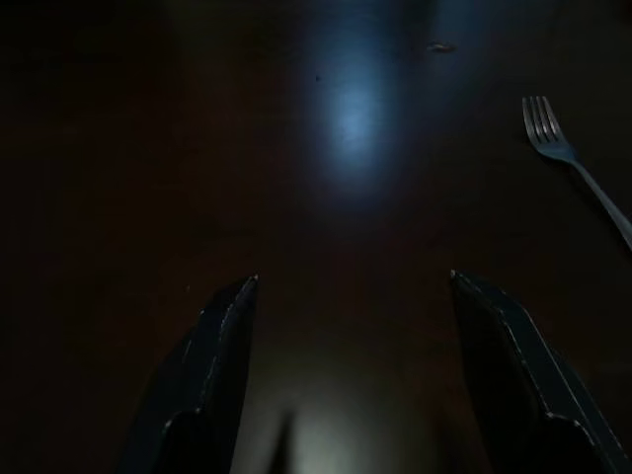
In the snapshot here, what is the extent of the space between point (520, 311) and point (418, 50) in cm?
36.0

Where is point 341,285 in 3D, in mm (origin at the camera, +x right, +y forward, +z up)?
(10, 194, -25)

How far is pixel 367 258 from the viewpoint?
20.5 centimetres

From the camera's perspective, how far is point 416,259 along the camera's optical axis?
204mm

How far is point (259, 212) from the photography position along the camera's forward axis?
0.234 metres

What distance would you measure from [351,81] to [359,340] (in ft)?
0.824

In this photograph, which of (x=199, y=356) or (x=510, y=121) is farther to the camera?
(x=510, y=121)

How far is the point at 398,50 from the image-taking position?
0.386 meters

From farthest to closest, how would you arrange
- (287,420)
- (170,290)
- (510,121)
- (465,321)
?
1. (510,121)
2. (170,290)
3. (287,420)
4. (465,321)

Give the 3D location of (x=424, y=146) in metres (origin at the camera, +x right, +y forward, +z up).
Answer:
(0.071, 0.273, 0.059)

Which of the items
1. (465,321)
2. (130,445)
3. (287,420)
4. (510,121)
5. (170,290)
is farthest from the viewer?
(510,121)

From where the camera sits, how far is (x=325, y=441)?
146 mm

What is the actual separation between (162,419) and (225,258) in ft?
0.497

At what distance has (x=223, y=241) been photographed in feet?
0.720

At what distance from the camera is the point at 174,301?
0.193 m

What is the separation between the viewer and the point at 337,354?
16.8 cm

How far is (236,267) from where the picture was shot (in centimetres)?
20.6

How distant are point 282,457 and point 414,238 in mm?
123

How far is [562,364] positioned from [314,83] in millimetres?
322

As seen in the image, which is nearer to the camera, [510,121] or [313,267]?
[313,267]

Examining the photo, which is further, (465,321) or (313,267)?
(313,267)

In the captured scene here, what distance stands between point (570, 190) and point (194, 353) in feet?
0.778

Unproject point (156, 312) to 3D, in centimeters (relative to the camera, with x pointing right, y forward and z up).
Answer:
(-7.6, 18.9, -3.7)
